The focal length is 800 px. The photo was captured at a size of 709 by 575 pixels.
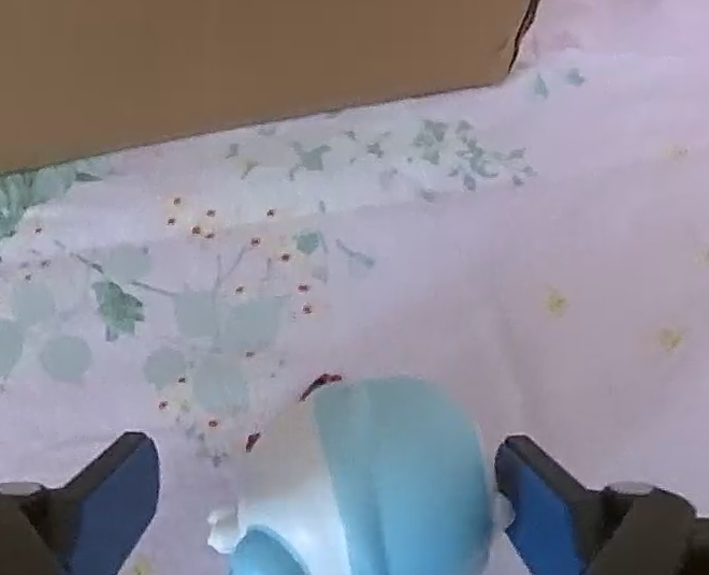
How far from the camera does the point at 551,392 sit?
0.624 feet

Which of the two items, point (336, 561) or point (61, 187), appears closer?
point (336, 561)

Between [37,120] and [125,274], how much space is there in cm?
4.7

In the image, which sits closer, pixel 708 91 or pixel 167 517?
pixel 167 517

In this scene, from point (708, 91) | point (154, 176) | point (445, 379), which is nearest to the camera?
point (445, 379)

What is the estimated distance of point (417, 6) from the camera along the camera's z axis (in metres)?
0.205

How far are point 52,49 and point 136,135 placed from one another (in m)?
0.042

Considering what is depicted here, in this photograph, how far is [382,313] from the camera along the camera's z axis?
199mm

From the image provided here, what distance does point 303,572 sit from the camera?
0.132 meters

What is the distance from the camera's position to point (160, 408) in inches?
7.03

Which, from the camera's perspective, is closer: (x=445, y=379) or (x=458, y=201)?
(x=445, y=379)

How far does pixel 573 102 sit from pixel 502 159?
3.9cm

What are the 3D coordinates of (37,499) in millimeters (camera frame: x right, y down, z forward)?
(-43, 29, 101)

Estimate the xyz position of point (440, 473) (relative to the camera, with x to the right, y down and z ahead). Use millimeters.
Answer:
(15, 31, 131)

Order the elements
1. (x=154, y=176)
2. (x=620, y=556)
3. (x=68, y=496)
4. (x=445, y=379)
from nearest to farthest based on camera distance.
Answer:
(x=620, y=556) < (x=68, y=496) < (x=445, y=379) < (x=154, y=176)

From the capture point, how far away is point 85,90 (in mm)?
191

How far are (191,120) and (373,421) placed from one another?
4.61 inches

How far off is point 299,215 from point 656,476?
11.4cm

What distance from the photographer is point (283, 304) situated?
19.7 cm

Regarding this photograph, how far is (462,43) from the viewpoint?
22.5 centimetres

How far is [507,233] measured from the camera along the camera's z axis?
0.216 metres

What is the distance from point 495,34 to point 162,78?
0.098 metres

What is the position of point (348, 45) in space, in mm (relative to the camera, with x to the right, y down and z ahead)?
(-1, -65, 210)
